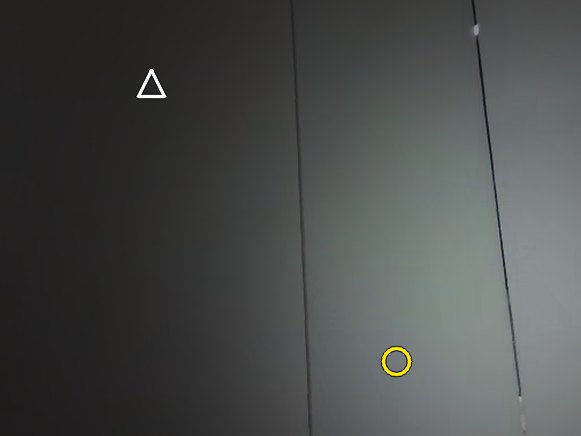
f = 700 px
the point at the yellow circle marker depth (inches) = 26
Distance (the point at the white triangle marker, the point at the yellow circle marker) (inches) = 13
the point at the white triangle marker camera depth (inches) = 19
